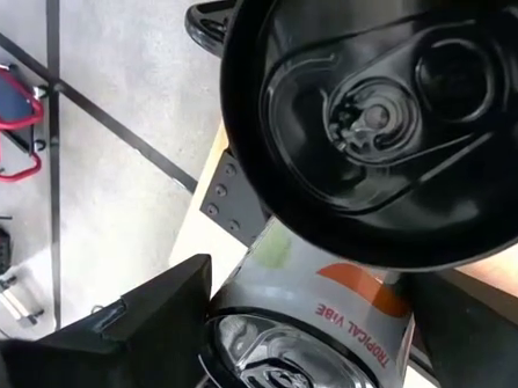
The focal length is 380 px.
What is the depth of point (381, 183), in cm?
6.3
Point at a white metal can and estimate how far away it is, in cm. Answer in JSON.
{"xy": [309, 324], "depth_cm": 8.0}
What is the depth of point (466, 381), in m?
0.08
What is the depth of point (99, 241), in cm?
209.1
